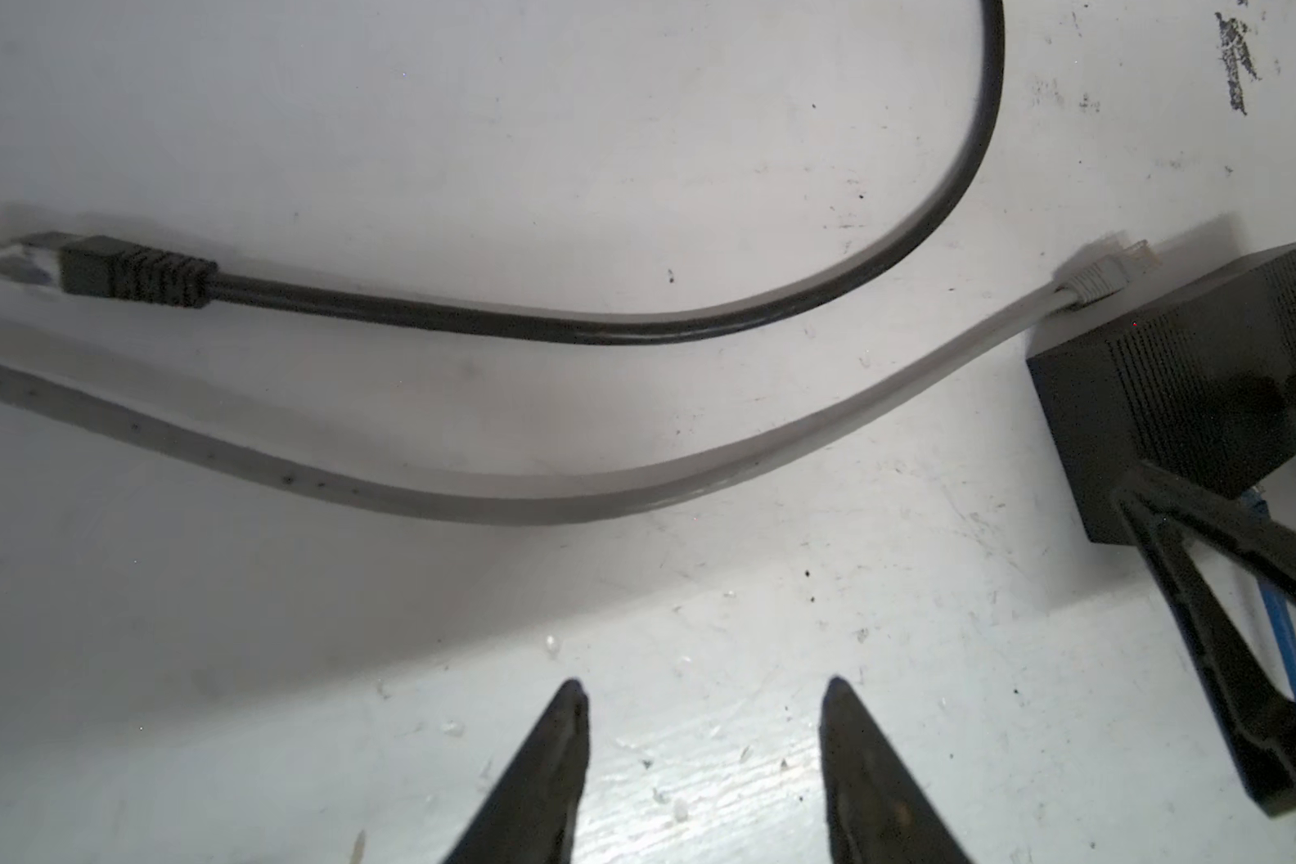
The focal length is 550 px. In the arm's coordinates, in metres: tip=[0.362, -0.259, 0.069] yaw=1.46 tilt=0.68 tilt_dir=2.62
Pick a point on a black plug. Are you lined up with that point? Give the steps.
Black plug: pixel (131, 278)
Where the gripper would land, going straight down: (628, 624)
Error right in the picture ≈ -0.109 m
Error up in the picture ≈ 0.075 m
Picture right, in the arm's axes = (cos(yaw), sin(yaw)) = (cos(1.46), sin(1.46)) = (0.111, 0.994)
Picture up, in the arm's axes = (-sin(yaw), cos(yaw)) = (-0.994, 0.111)
Move = error right × picture right + error up × picture up = -0.109 × (0.111, 0.994) + 0.075 × (-0.994, 0.111) = (-0.087, -0.100) m
Target = tip + move = (0.362, -0.259) + (-0.087, -0.100) = (0.275, -0.359) m
Length of the move = √((-0.087)² + (-0.100)²) = 0.133 m
Lined up (within 0.02 m)? 0.133 ≥ 0.02, so no
